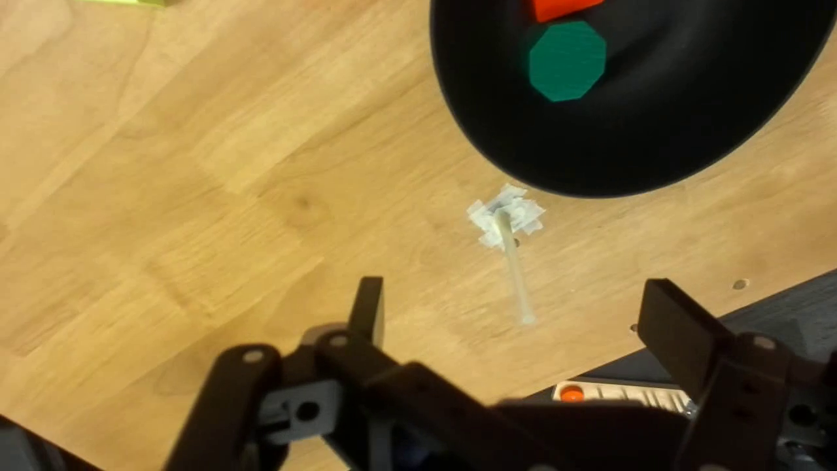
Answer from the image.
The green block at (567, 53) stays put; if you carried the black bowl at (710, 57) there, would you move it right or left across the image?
Left.
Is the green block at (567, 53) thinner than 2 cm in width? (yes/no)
No.
